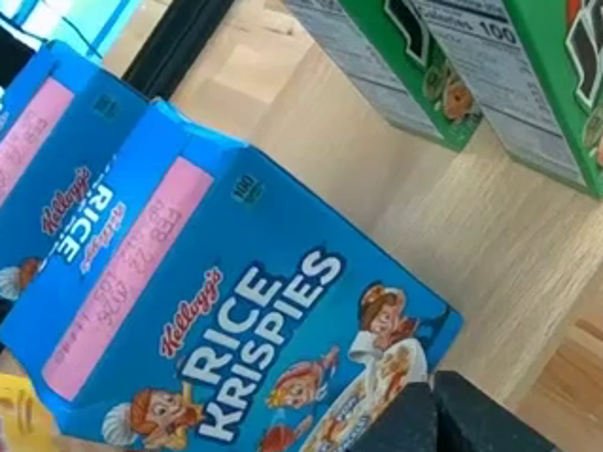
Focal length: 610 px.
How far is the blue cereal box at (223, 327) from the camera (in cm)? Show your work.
Real span ≈ 7.1 cm
Edges: (132, 447), (320, 200)
Span in pixels = √((320 - 132)² + (447 - 200)²) = 310 px
Depth = focal length × real span / span in pixels = 610 × 7.1 / 310 = 14.0 cm
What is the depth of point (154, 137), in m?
0.136
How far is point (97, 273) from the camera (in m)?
0.129
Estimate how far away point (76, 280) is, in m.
0.132
